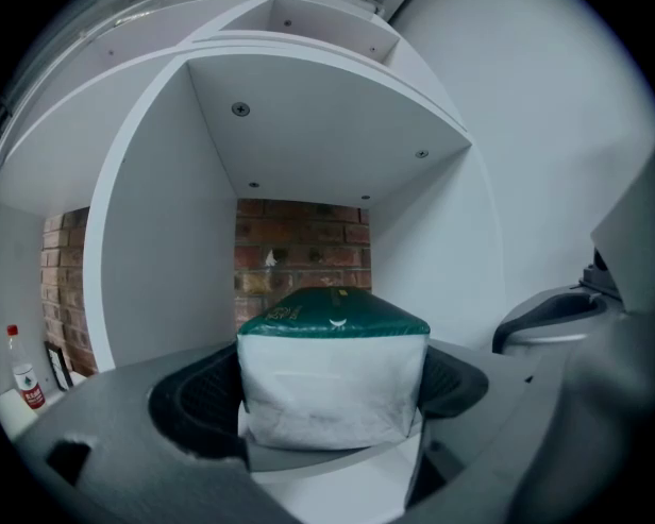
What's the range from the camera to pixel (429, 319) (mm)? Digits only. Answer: 188
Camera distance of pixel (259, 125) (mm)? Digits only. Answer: 112
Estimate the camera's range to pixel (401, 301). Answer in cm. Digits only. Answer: 24.1
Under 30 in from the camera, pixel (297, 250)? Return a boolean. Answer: true
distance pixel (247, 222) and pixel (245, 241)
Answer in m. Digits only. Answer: 0.043
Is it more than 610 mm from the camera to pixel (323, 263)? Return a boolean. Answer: false
